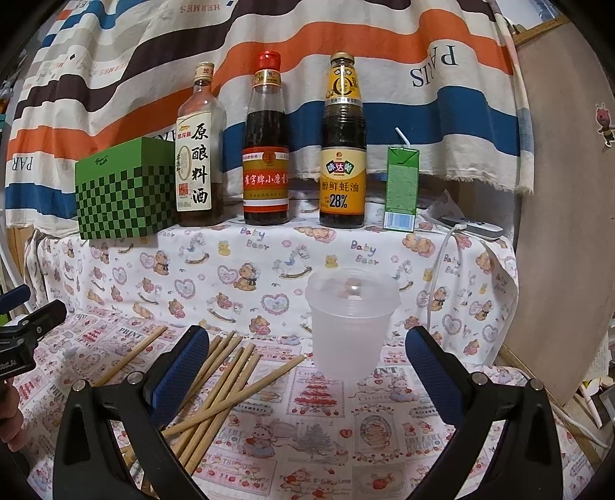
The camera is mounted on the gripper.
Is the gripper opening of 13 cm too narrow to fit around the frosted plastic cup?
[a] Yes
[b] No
b
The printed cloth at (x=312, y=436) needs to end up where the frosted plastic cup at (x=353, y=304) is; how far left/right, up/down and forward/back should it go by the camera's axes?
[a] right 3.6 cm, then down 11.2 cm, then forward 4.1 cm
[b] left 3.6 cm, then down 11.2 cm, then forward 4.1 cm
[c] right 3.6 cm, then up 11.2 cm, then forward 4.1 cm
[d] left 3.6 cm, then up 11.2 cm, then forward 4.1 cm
c
